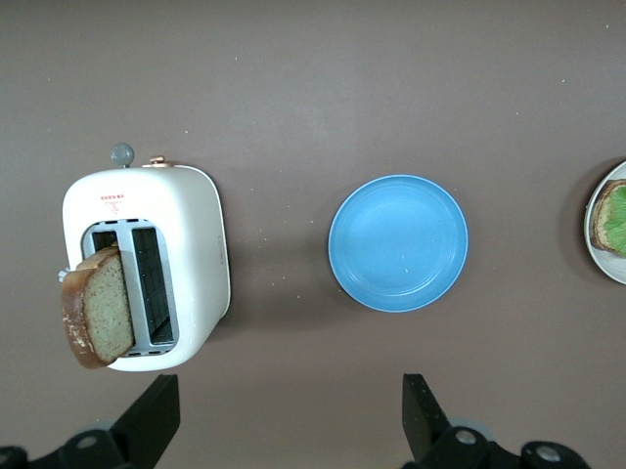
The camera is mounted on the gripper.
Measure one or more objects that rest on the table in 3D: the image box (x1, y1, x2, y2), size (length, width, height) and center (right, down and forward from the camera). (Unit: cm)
blue plate: [329, 175, 469, 313]; [19.4, 19.4, 1.8]; [12.2, 1.5, 54.9] cm

